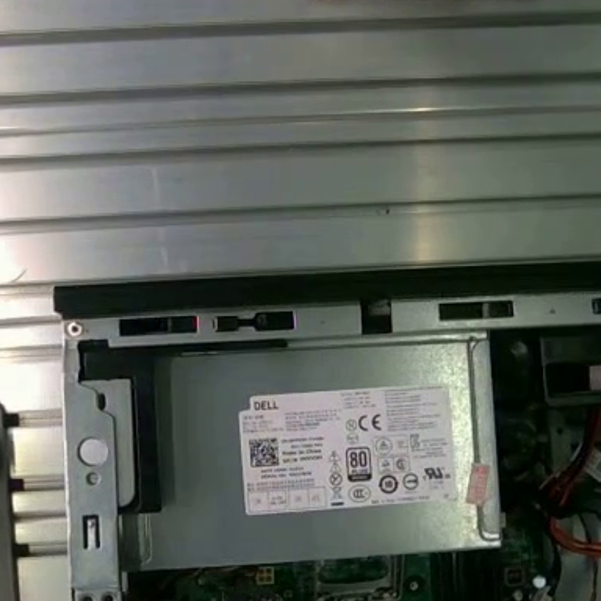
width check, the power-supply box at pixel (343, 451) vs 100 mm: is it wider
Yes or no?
No
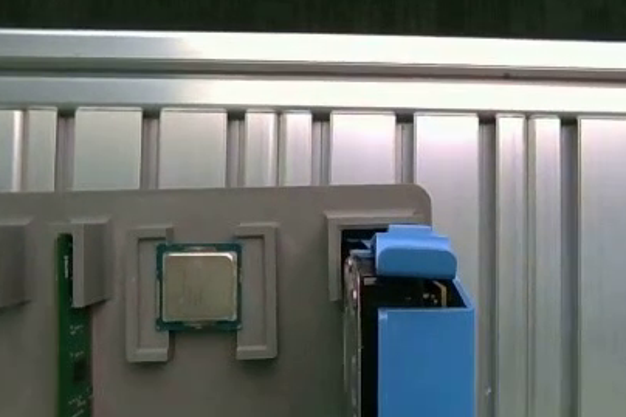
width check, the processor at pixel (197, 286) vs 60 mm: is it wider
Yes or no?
No
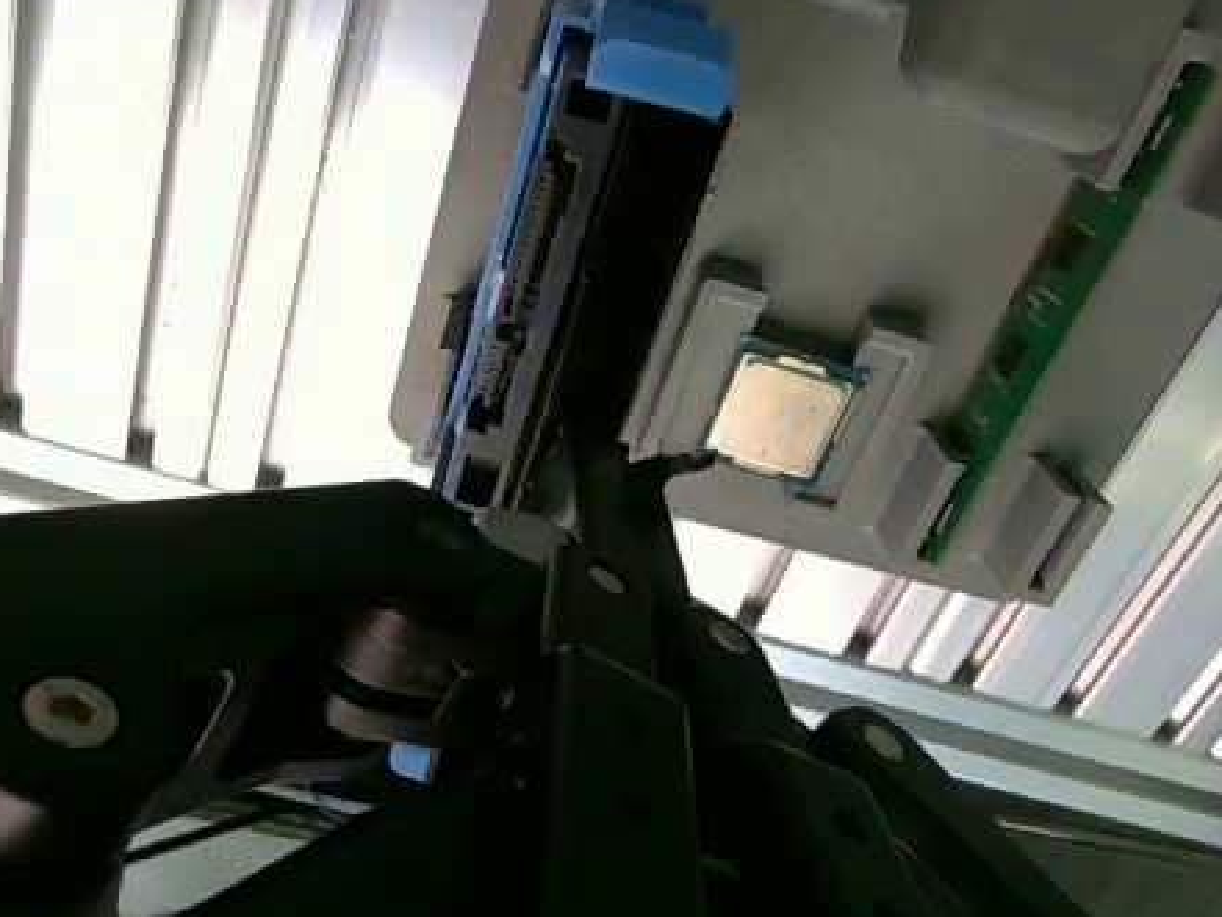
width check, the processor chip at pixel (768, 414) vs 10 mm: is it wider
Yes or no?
Yes
